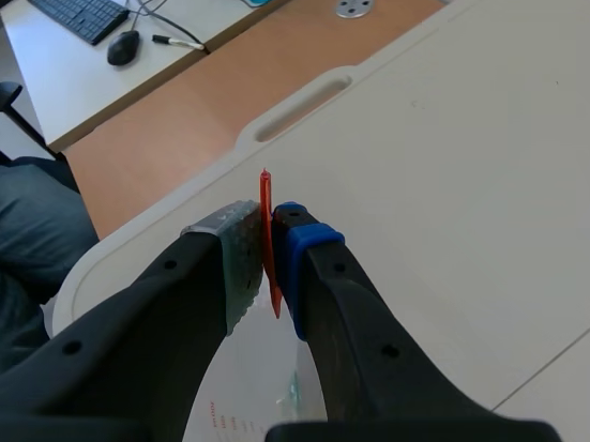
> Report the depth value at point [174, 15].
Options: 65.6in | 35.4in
35.4in
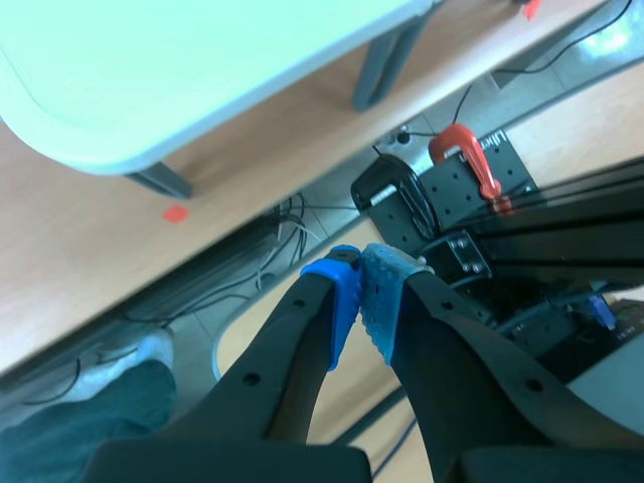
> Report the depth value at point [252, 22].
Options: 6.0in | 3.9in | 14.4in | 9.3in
9.3in
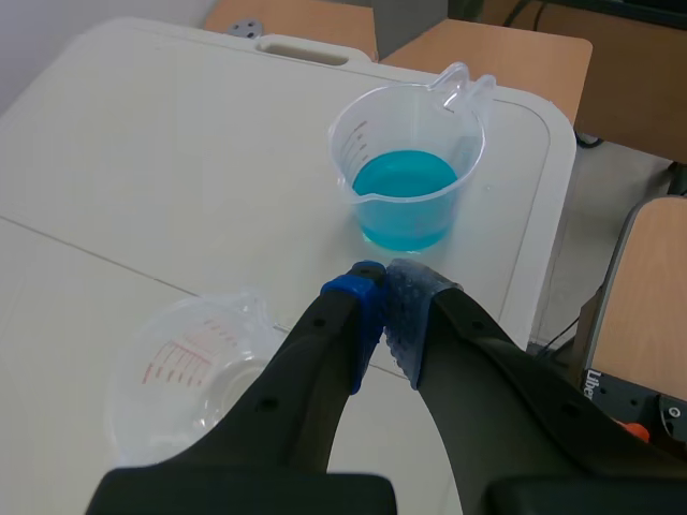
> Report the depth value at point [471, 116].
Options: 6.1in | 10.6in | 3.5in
10.6in
